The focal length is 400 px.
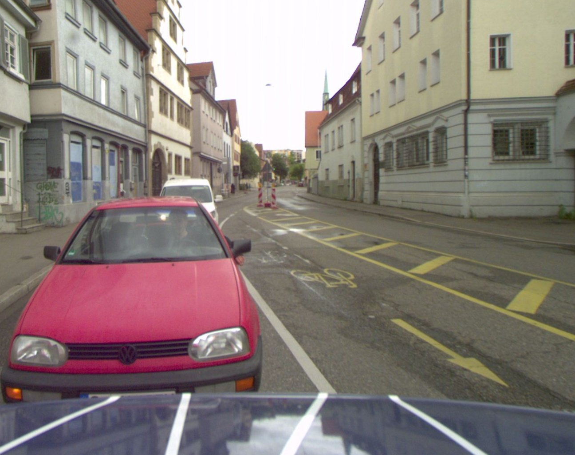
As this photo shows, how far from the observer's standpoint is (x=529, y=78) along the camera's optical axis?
1736 cm

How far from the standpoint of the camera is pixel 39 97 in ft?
39.6

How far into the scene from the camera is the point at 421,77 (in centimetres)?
2035

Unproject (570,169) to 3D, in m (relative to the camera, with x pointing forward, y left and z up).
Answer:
(17.81, -9.88, 2.26)

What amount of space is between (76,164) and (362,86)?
2061 cm

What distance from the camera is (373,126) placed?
26.8m

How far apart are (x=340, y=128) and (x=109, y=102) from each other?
22.6 metres

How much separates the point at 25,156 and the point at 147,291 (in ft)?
42.3

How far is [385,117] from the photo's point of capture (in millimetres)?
24783

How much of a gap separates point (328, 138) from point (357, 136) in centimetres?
1027

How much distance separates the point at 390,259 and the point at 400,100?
51.3ft

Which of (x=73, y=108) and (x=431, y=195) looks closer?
(x=73, y=108)

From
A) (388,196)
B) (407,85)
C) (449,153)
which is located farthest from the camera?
(388,196)

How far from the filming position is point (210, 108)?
39.9 m

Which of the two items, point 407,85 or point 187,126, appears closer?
point 407,85

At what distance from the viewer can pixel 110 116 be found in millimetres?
16738

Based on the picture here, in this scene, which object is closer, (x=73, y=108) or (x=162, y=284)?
(x=162, y=284)

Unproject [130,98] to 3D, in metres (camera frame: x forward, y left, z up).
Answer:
(19.38, 8.28, 6.72)

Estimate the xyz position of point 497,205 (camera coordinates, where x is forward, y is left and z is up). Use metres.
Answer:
(17.82, -7.52, 0.96)

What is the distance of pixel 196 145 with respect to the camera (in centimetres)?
3603

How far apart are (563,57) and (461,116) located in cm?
757

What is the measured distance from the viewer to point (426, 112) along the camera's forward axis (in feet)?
65.6

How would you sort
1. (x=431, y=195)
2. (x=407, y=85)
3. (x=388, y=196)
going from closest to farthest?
(x=431, y=195) → (x=407, y=85) → (x=388, y=196)
